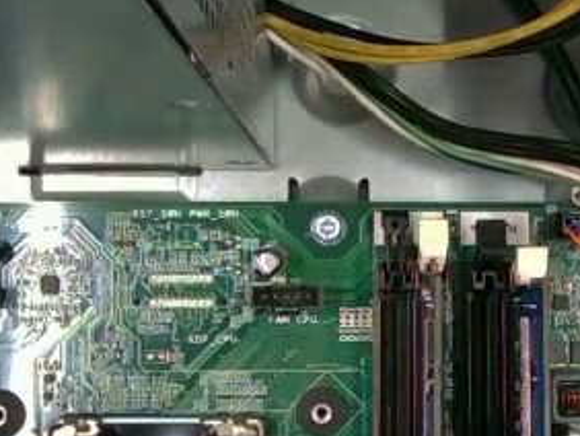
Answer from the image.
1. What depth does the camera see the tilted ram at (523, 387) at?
6.8 in
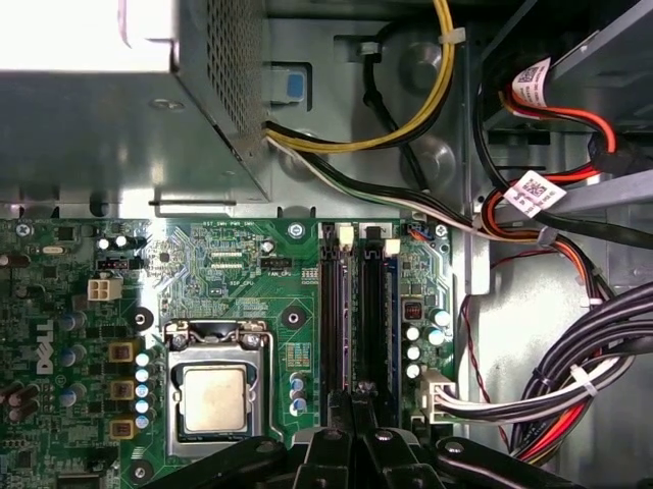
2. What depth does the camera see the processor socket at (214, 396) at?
7.6 in
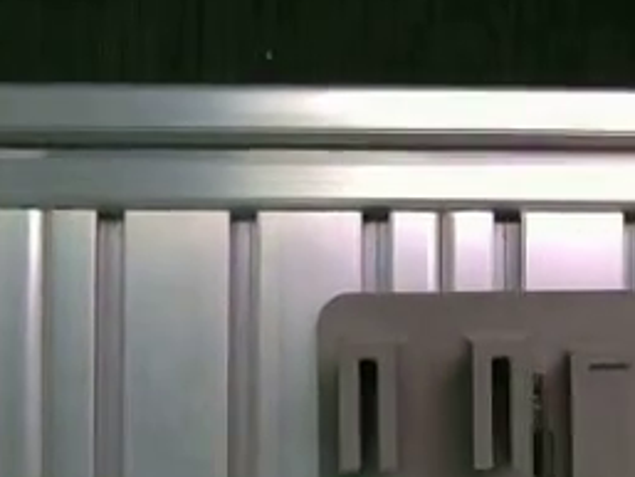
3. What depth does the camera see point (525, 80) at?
43.5 in
